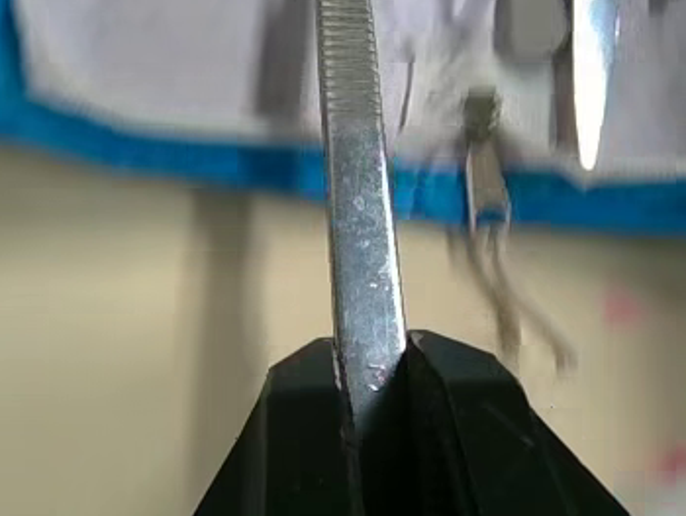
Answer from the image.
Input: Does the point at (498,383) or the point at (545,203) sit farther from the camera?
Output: point at (545,203)
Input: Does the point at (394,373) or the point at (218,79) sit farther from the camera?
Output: point at (218,79)
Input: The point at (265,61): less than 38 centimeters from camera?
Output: Yes.
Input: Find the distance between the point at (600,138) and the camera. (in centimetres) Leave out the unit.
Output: 15
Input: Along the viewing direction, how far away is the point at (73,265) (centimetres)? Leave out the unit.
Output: 14
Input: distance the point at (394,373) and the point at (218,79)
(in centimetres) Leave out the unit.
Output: 8
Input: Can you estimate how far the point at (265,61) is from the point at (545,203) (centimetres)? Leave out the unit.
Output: 6
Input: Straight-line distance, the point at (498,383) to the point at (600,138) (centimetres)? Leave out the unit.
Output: 8
